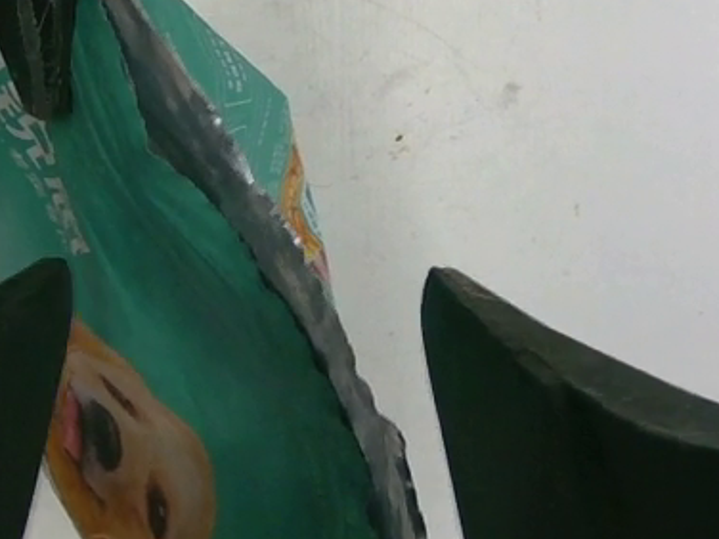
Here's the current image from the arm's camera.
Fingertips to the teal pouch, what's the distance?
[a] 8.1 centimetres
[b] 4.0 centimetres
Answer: b
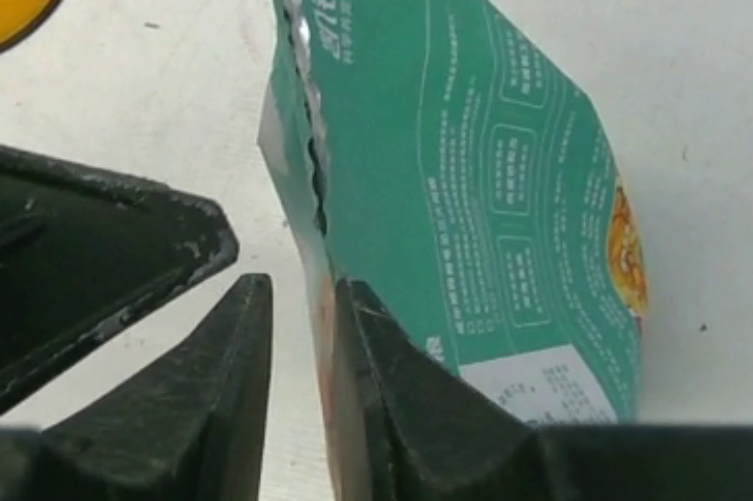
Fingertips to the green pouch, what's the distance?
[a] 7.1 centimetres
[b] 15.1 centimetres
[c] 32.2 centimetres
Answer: a
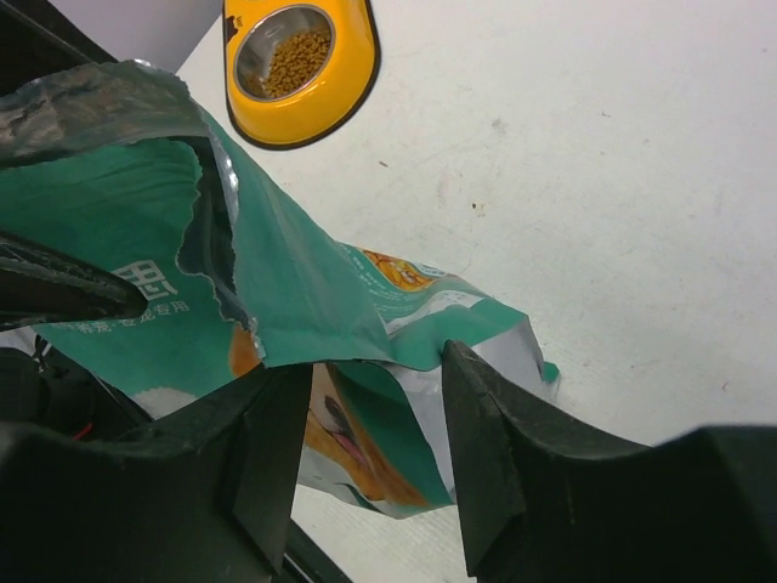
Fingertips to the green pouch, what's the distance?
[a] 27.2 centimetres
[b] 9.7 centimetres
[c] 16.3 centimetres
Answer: b
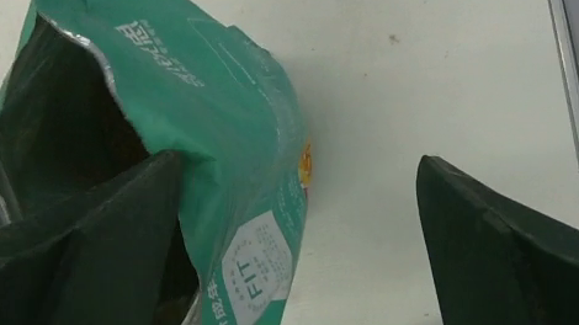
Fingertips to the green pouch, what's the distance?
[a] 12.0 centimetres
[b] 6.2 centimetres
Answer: b
